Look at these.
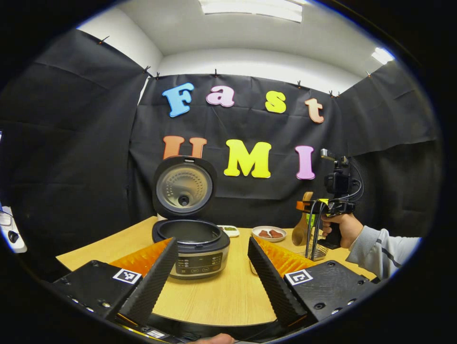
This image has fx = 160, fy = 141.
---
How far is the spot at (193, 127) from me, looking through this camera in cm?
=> Roughly 113.3 cm.
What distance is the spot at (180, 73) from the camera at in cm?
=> Roughly 112.9 cm.
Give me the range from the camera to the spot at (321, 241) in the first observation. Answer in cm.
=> Roughly 30.4 cm.
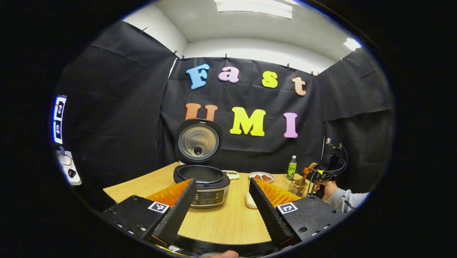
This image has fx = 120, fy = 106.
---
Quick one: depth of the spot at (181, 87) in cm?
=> Roughly 112.4 cm.
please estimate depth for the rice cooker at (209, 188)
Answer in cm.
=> Roughly 35.0 cm.
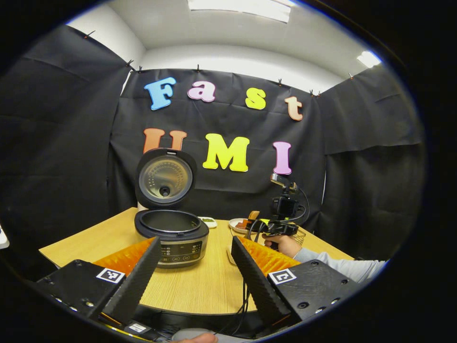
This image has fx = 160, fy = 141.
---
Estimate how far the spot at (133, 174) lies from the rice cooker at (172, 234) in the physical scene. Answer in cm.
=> Roughly 81.9 cm.
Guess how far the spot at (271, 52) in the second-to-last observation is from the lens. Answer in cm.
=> Roughly 121.2 cm.
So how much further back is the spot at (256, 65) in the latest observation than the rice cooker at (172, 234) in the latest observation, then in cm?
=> Roughly 88.2 cm.
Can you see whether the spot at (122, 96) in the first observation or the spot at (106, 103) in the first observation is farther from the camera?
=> The spot at (122, 96) in the first observation.
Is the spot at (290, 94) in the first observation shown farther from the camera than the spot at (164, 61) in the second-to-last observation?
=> Yes.
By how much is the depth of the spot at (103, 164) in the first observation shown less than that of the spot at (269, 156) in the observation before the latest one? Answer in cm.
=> 33.1 cm.
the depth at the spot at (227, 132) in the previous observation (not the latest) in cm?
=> Roughly 115.0 cm.
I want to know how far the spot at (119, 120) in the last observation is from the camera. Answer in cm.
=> Roughly 91.3 cm.
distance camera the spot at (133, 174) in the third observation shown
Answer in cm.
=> Roughly 96.1 cm.
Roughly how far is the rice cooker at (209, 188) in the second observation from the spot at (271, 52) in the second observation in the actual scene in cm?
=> Roughly 187.5 cm.
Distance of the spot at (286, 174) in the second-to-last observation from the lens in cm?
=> Roughly 89.8 cm.
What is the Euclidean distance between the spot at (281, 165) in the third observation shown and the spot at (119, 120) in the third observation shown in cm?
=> Roughly 140.3 cm.
